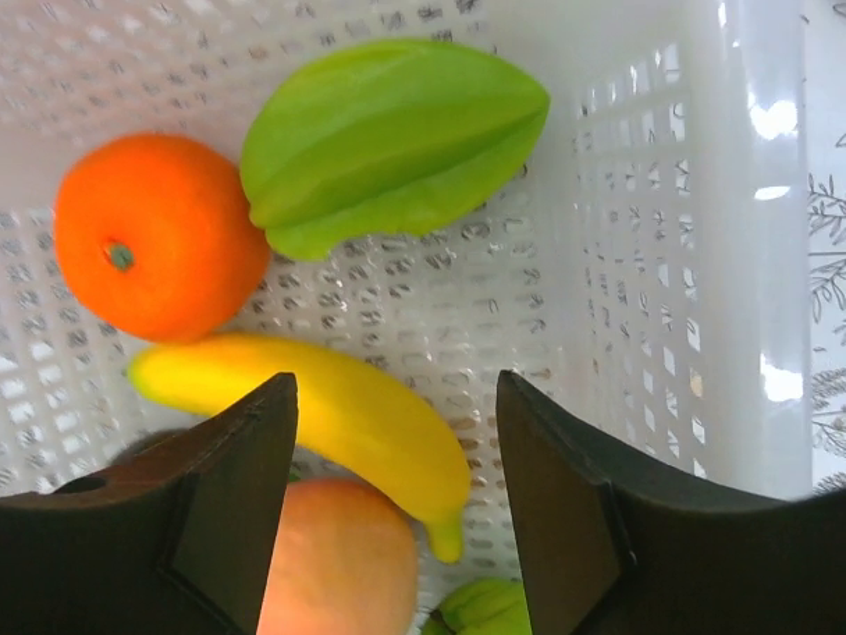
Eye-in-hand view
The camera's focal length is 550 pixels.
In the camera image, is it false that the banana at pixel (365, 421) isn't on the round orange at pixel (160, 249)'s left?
no
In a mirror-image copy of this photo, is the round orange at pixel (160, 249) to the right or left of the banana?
right
